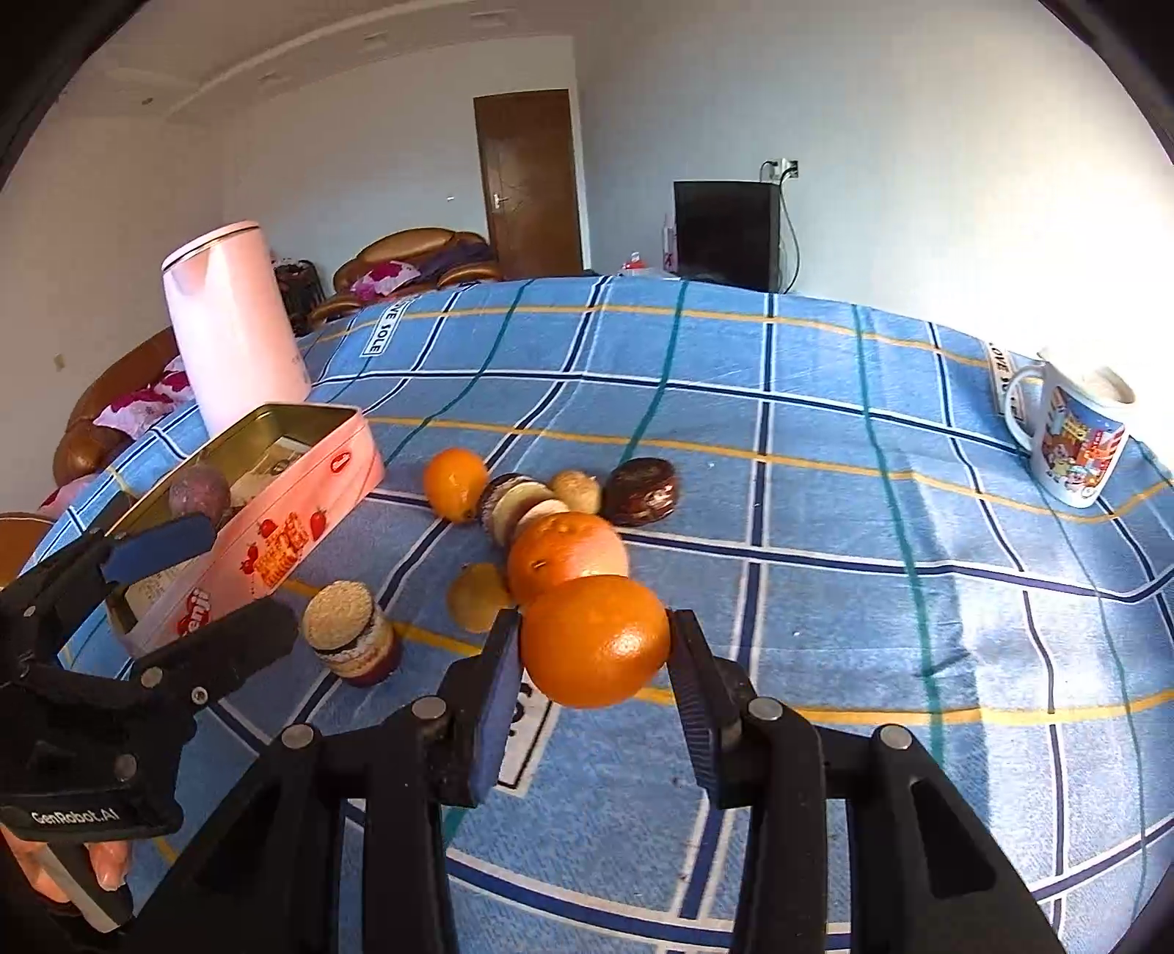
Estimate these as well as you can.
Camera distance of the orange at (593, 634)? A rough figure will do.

~4in.

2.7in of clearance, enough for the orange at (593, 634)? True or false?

True.

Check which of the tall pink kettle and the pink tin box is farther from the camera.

The tall pink kettle.

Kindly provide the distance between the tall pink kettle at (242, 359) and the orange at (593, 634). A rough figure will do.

~18in.

